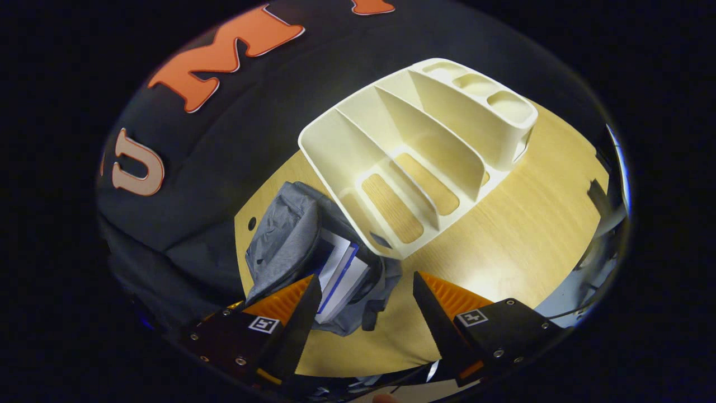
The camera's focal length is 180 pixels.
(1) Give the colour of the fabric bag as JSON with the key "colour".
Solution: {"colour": "grey"}
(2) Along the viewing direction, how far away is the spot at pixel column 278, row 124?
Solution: 42.5 cm or so.
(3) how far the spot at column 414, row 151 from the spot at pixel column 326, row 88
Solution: The distance is about 32.0 cm.
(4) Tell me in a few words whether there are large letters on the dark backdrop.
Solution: Yes, there are.
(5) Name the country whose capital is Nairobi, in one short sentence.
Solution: Nairobi is the capital of Kenya.
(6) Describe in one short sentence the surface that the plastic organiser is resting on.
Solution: It is resting on a light wooden table.
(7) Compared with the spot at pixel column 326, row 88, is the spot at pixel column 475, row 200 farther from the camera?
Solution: No
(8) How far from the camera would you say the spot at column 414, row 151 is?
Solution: Looks like 35.0 cm.
